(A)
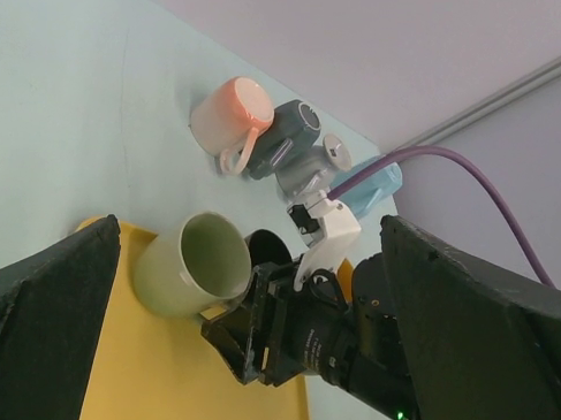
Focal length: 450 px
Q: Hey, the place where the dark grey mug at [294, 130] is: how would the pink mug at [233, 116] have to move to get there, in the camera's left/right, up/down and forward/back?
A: 8.3 centimetres to the right, then 1.4 centimetres down, then 4.4 centimetres forward
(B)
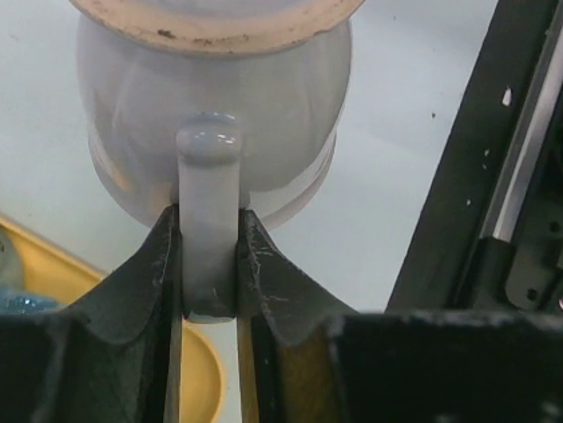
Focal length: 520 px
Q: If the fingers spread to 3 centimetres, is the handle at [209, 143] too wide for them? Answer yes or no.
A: No
